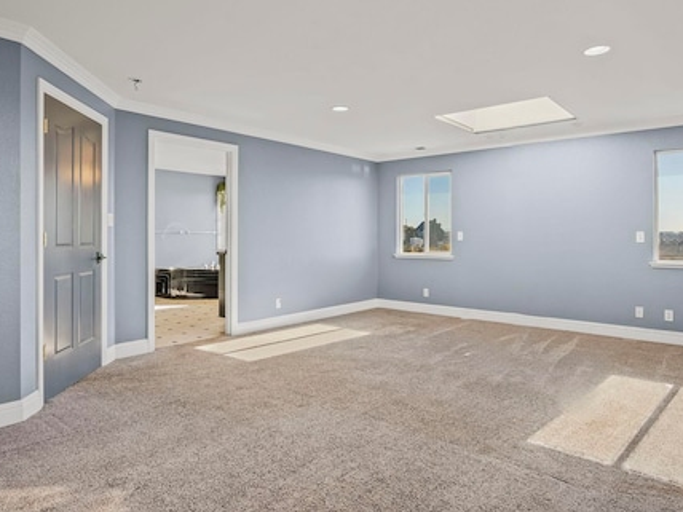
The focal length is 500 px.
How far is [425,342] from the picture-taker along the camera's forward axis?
217 inches

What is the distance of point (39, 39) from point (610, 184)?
19.1ft

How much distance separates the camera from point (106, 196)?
4.42 meters

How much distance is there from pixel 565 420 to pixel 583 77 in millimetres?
2615

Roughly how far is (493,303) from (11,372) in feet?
18.2

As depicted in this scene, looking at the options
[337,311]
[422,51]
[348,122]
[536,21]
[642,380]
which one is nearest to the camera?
[536,21]

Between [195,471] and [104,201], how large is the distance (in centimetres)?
281

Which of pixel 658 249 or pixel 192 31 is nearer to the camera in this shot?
pixel 192 31

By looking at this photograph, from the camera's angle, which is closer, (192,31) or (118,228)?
(192,31)

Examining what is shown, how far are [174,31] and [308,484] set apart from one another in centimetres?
274

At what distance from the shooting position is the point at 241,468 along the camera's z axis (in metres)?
2.56

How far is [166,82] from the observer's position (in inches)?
160

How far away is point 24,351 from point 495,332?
15.8 ft

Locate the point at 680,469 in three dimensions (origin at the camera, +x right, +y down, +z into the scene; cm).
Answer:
(172, 108, 262)

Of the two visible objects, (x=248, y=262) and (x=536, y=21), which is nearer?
(x=536, y=21)

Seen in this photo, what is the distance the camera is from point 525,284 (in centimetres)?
651

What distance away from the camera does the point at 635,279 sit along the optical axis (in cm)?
570

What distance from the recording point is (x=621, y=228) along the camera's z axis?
18.9 ft

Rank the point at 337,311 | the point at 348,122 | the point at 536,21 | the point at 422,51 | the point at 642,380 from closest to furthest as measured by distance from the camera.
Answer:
the point at 536,21 < the point at 422,51 < the point at 642,380 < the point at 348,122 < the point at 337,311

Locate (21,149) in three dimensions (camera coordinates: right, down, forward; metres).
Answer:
(-2.03, -0.68, 3.07)

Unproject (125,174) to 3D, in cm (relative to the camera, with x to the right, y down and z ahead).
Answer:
(-209, -79, 471)

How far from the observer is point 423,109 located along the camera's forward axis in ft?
16.2

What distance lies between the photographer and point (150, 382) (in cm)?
399
